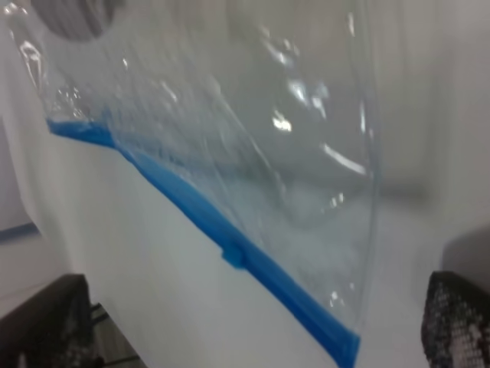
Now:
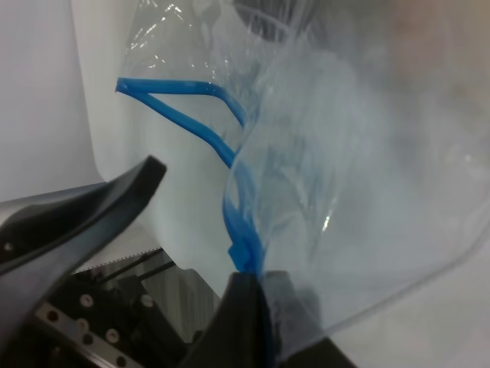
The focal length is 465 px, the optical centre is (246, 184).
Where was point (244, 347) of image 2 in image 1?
on the gripper
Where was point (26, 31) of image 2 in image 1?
out of view
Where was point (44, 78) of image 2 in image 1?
out of view
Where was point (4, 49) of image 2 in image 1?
out of view
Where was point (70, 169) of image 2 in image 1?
[2, 210]
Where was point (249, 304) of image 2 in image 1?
on the gripper
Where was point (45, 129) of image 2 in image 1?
out of view
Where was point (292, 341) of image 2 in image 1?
on the gripper
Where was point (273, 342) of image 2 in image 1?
on the gripper
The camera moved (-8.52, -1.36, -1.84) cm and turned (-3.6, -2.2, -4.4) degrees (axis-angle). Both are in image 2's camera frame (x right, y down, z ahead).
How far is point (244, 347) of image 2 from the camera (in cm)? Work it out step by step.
In image 1: it moves with the camera, so can't triangulate
Depth by eye: about 8.3 cm
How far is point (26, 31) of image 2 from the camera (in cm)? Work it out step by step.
In image 1: out of view, so can't triangulate
Depth by eye: about 79.6 cm
